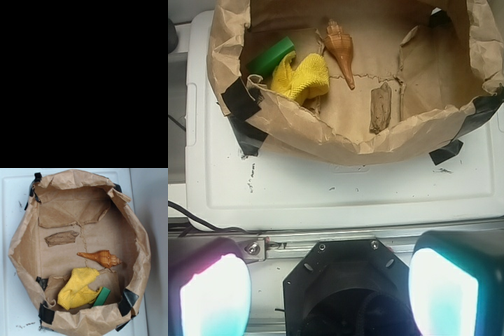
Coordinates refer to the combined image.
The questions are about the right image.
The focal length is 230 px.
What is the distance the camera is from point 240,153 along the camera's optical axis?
278mm

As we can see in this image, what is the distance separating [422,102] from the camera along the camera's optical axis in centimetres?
29.5

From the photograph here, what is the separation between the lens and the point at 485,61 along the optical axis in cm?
19.6

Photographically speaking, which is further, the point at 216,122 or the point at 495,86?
the point at 216,122

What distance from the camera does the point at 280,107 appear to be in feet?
0.532

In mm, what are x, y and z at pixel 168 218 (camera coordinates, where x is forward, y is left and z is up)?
(274, 216, -66)

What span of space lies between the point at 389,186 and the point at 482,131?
0.141 metres

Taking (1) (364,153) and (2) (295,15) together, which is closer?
(1) (364,153)

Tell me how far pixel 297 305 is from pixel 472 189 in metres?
0.246

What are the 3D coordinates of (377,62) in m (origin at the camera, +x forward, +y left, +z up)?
(0.298, -0.053, 0.135)

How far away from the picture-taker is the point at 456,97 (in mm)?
283

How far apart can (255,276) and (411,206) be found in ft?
0.687

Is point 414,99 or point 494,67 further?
point 414,99

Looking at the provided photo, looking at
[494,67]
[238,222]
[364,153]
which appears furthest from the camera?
[238,222]

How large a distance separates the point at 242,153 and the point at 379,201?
0.586 feet

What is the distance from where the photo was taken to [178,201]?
27.6 centimetres

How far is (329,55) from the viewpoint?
29.5 cm

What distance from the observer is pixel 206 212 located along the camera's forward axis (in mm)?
270

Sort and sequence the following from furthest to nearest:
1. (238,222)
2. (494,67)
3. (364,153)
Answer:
(238,222), (494,67), (364,153)

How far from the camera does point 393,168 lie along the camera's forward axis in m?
0.286

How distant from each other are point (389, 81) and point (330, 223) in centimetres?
19.4

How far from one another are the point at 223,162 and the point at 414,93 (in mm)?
255

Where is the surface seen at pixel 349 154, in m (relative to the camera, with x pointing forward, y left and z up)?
(0.166, -0.009, 0.010)
